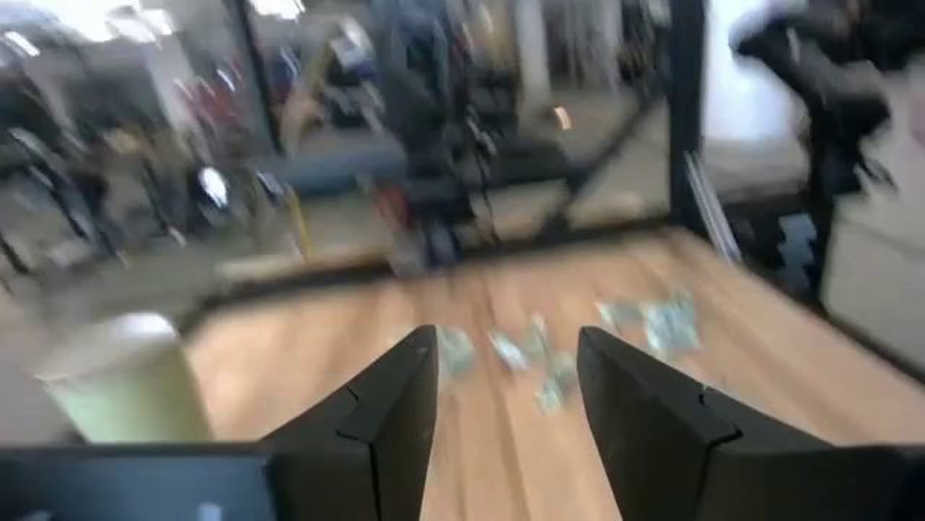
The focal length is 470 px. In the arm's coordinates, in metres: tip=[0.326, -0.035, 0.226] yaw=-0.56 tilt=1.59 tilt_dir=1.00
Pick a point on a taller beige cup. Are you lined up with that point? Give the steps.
Taller beige cup: pixel (117, 378)
Where the gripper would land if it went straight down: below the picture
Gap right in the picture: about -0.291 m
Gap up in the picture: about 0.207 m
Picture right, in the arm's axes = (cos(yaw), sin(yaw)) = (cos(-0.56), sin(-0.56)) = (0.847, -0.531)
Picture up, in the arm's axes = (-sin(yaw), cos(yaw)) = (0.531, 0.847)
Move = gap right * picture right + gap up * picture up = -0.291 * (0.847, -0.531) + 0.207 * (0.531, 0.847) = (-0.137, 0.330) m
New position = tip + move = (0.326, -0.035) + (-0.137, 0.330) = (0.189, 0.295) m
Length of the move = sqrt((-0.137)^2 + 0.330^2) = 0.357 m
Lined up (within 0.02 m)? 0.357 >= 0.02, so no
